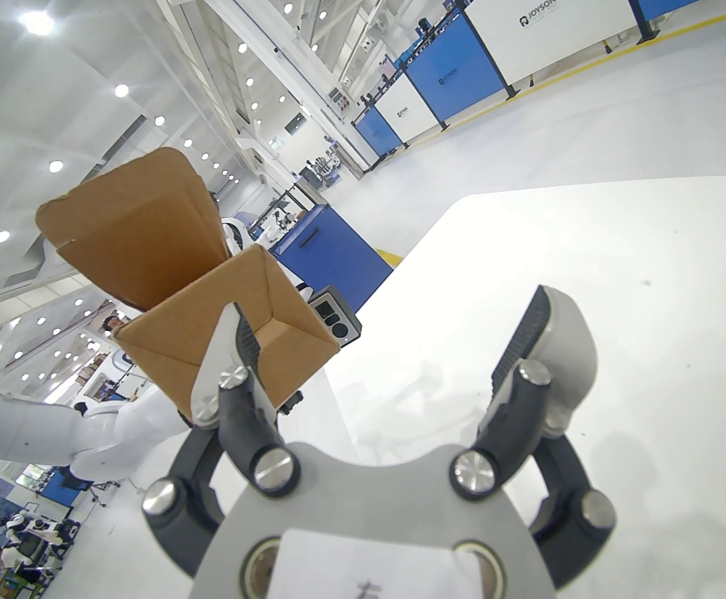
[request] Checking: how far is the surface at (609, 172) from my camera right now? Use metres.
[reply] 1.363 m
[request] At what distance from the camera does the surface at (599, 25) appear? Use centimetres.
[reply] 203.5 cm
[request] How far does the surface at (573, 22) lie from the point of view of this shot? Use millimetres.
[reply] 2150 mm
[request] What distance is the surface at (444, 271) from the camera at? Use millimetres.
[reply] 585 mm
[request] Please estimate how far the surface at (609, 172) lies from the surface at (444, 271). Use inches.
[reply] 57.2 in
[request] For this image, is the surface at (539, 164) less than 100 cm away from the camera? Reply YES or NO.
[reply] NO
